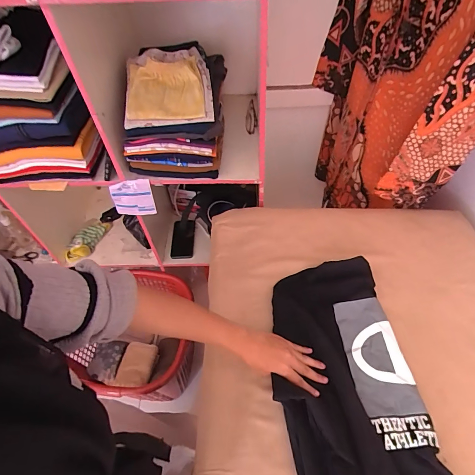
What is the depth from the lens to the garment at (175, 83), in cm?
70.0
